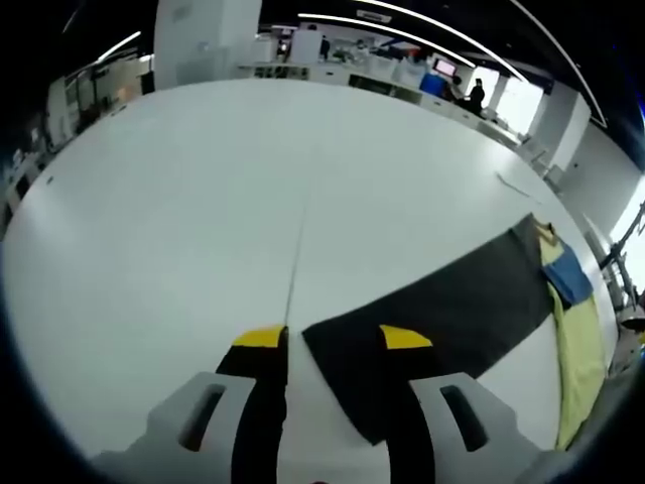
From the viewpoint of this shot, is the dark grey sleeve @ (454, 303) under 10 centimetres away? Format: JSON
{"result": false}

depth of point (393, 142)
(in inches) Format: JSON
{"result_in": 13.9}

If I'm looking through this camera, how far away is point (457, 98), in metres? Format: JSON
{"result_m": 1.825}

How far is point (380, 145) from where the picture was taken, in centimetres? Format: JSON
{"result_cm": 33.0}

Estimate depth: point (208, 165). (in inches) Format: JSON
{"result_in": 8.7}

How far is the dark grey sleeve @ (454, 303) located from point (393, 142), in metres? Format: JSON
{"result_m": 0.305}

